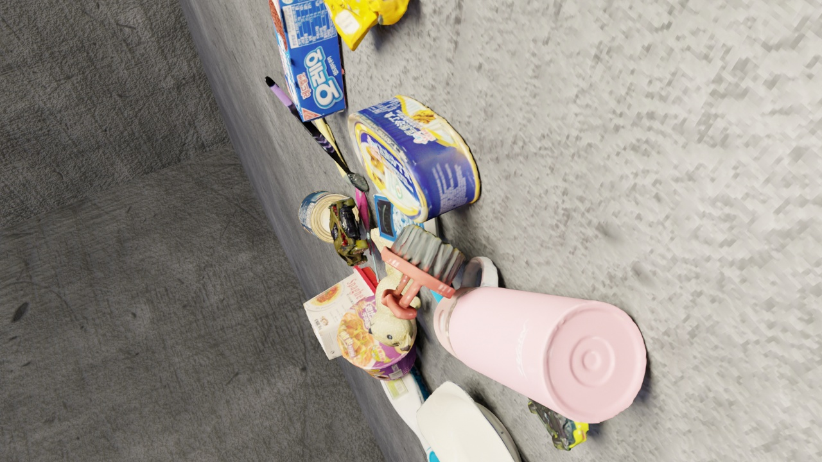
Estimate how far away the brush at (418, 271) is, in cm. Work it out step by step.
Opposite edges: (412, 223), (412, 318)
Real size across the view ≈ 7.6 cm
Apparent size = 318 - 223 = 95 px
Focal length ≈ 590 px
Depth = focal length × real size / apparent size = 590 × 7.6 / 95 = 47.2 cm
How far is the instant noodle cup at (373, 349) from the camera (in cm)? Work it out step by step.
Opposite edges: (347, 311), (407, 373)
Real size across the view ≈ 12.6 cm
Apparent size = √((407 - 347)² + (373 - 311)²) = 86 px
Depth = focal length × real size / apparent size = 590 × 12.6 / 86 = 86.4 cm
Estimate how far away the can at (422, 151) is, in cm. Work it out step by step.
Opposite edges: (393, 97), (439, 215)
Real size across the view ≈ 10.4 cm
Apparent size = √((439 - 393)² + (215 - 97)²) = 127 px
Depth = focal length × real size / apparent size = 590 × 10.4 / 127 = 48.3 cm
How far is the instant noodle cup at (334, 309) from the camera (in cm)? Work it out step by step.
Opposite edges: (314, 333), (373, 293)
Real size across the view ≈ 11.7 cm
Apparent size = √((373 - 314)² + (333 - 293)²) = 71 px
Depth = focal length × real size / apparent size = 590 × 11.7 / 71 = 97.2 cm
